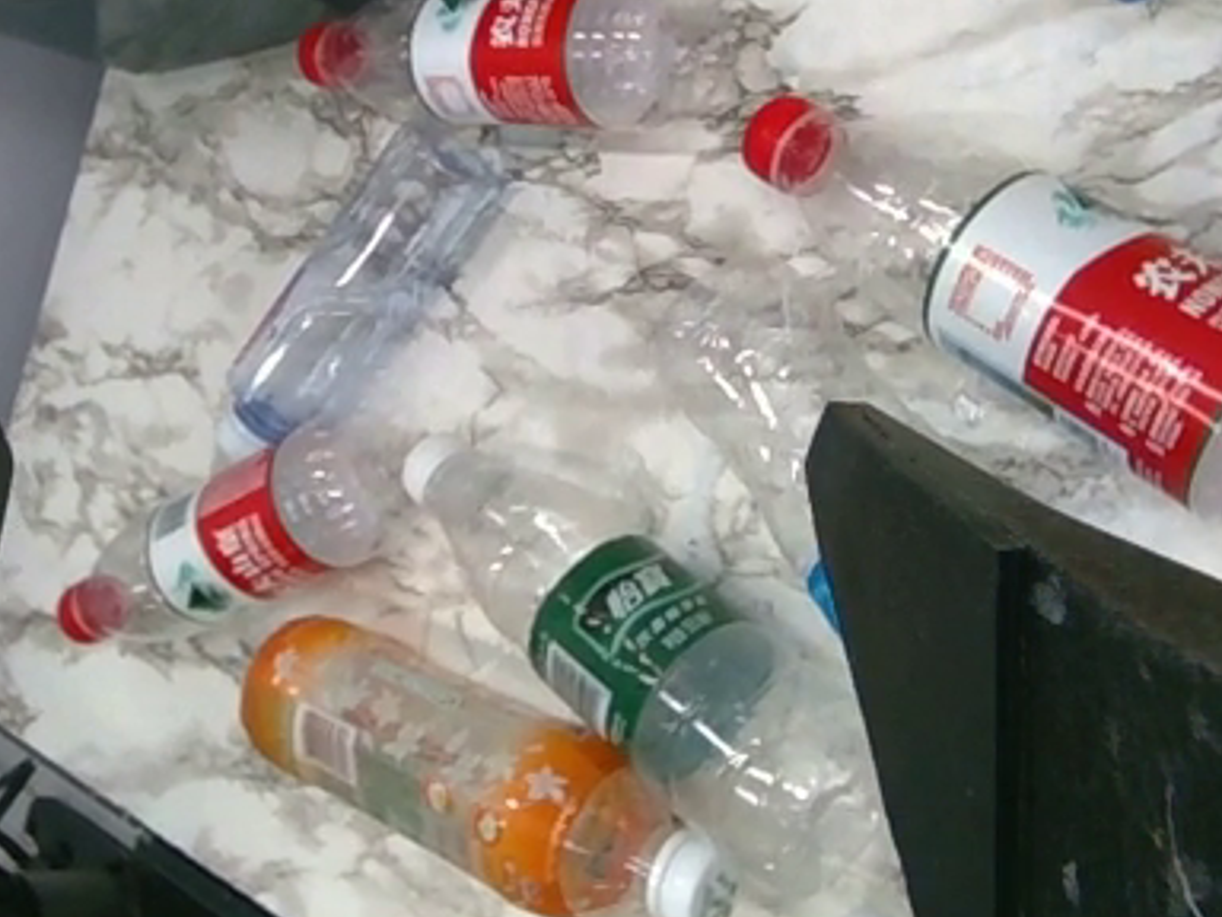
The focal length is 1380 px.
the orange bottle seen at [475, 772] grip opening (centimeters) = 5.9
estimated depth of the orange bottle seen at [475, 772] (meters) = 0.481
